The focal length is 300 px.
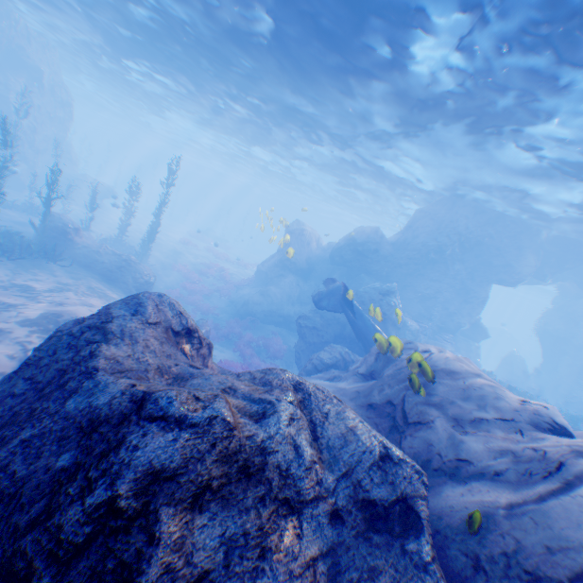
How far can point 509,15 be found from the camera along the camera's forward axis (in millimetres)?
7771

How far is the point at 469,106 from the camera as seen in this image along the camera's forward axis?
1187cm

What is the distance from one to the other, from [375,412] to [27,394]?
238 inches

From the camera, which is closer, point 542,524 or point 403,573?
point 403,573

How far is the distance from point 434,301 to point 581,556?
73.1 feet

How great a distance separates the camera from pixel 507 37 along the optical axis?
8.38 meters

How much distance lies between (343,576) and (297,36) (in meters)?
15.6

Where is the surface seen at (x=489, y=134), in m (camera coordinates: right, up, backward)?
(8.57, 6.77, -13.15)

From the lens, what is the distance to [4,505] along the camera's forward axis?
87.4 inches

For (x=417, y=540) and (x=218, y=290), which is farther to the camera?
(x=218, y=290)

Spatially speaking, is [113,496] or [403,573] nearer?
[113,496]

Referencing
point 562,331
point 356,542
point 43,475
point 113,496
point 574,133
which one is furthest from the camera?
point 562,331

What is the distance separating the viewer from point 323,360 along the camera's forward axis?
485 inches

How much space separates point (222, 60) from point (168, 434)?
1971 centimetres

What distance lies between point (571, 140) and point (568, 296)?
23959 mm

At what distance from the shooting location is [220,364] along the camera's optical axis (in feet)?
45.7

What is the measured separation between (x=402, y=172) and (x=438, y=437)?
21.0 meters

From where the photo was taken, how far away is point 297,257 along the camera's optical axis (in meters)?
23.4

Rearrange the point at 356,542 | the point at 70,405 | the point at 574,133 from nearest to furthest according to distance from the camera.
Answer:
the point at 70,405
the point at 356,542
the point at 574,133

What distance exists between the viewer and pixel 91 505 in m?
2.07

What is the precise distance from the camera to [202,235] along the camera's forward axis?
149 feet

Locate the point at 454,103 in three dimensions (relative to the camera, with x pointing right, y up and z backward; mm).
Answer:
(6445, 7457, -12068)

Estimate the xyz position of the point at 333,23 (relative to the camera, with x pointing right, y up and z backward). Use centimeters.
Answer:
(143, 925, -1046)
